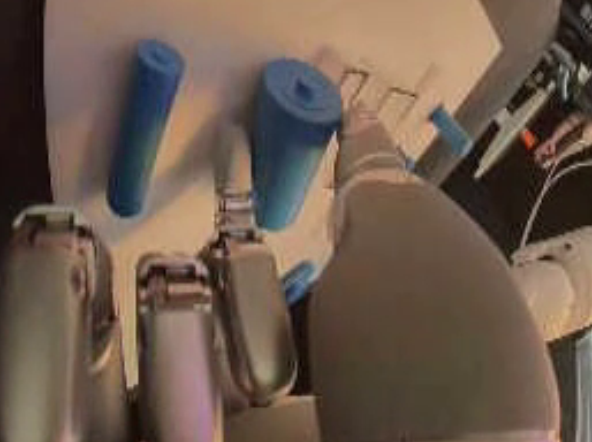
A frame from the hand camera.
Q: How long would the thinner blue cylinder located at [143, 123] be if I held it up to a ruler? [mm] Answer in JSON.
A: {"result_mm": 50}
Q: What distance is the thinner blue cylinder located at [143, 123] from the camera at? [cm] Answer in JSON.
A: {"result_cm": 8.0}
